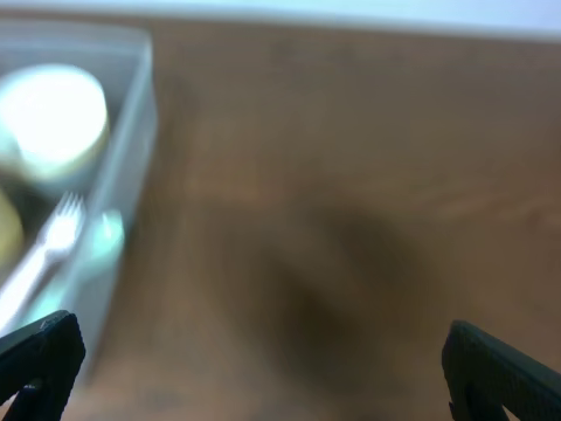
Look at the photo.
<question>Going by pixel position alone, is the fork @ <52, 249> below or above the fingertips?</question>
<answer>above</answer>
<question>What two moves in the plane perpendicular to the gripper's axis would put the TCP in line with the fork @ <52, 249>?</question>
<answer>0.182 m left, then 0.099 m down</answer>
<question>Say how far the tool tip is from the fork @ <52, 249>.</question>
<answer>approximately 0.298 m</answer>
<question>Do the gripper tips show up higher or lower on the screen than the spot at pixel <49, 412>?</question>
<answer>higher</answer>
